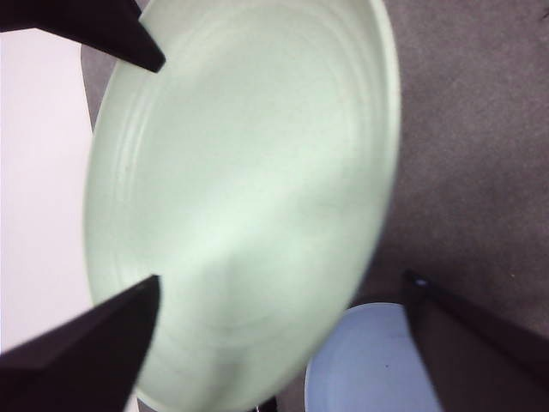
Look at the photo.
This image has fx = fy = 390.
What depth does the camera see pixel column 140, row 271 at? 20 cm
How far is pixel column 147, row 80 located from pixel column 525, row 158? 22 cm
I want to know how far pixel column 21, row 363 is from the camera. 8 cm
